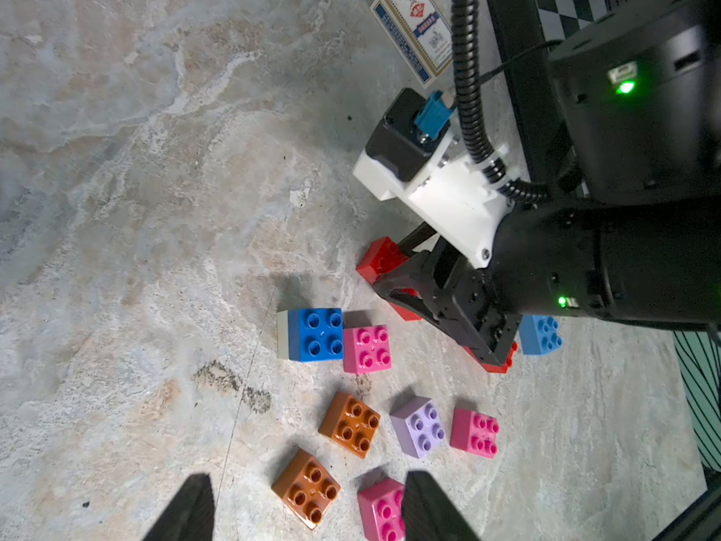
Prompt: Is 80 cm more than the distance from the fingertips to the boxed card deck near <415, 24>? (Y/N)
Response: Y

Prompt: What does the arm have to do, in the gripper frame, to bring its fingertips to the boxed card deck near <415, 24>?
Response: 10.8 cm right, 12.7 cm up and 37.2 cm forward

